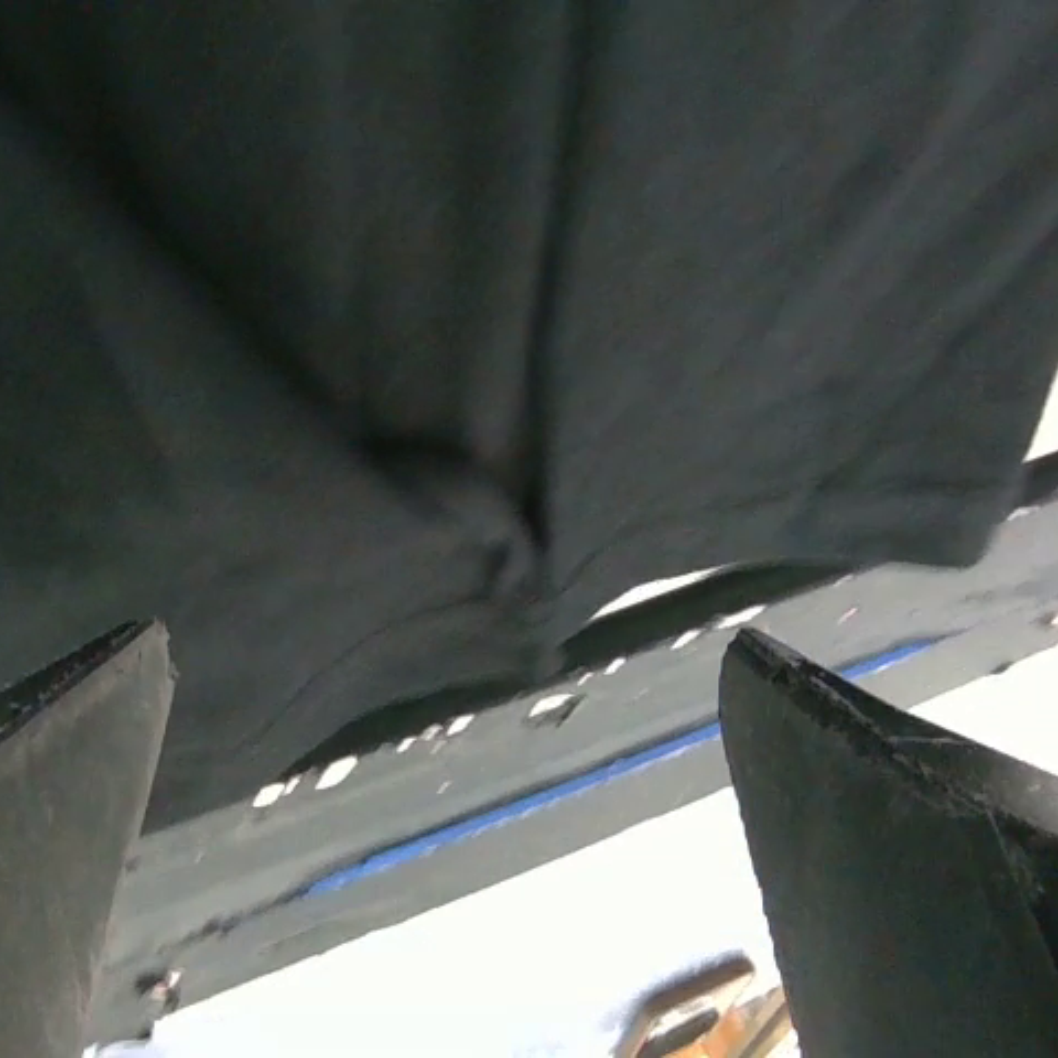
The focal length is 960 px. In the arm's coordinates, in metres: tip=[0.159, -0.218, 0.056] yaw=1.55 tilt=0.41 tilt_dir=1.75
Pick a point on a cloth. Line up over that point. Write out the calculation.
Cloth: at (366, 265)
Spot straight below the gripper: (355, 502)
Error right in the image ≈ 0.005 m
Error up in the image ≈ 0.045 m
Image right, in the arm's axes = (cos(yaw), sin(yaw)) = (cos(1.55), sin(1.55)) = (0.021, 1.000)
Image up, in the arm's axes = (-sin(yaw), cos(yaw)) = (-1.000, 0.021)
Move = error right × image right + error up × image up = 0.005 × (0.021, 1.000) + 0.045 × (-1.000, 0.021) = (-0.045, 0.006) m
Target = tip + move = (0.159, -0.218) + (-0.045, 0.006) = (0.114, -0.212) m
Length of the move = √((-0.045)² + 0.006²) = 0.045 m
Lined up before moving (within 0.02 m)? 0.045 ≥ 0.02, so no
